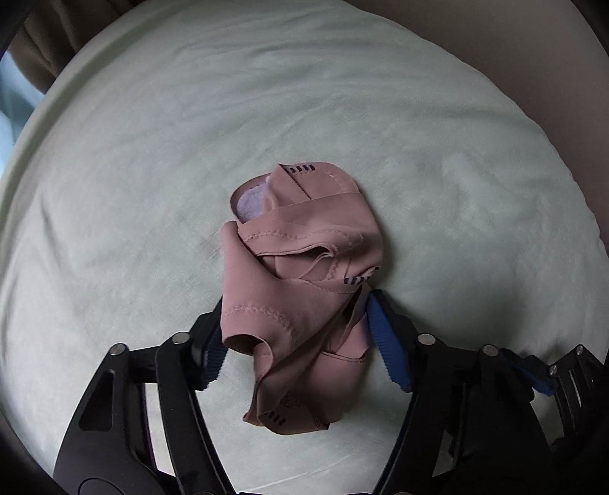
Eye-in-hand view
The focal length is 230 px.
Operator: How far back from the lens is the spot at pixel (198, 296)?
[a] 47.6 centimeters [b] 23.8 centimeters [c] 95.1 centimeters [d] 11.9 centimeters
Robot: d
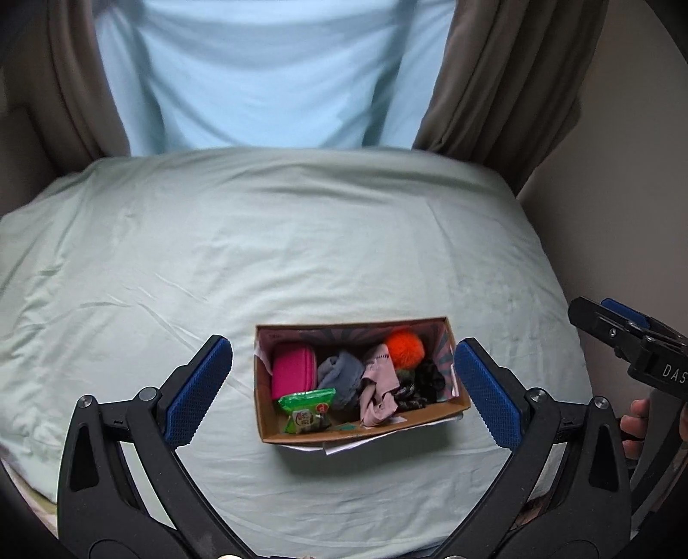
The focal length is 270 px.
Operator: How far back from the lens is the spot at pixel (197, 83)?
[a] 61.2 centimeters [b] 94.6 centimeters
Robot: a
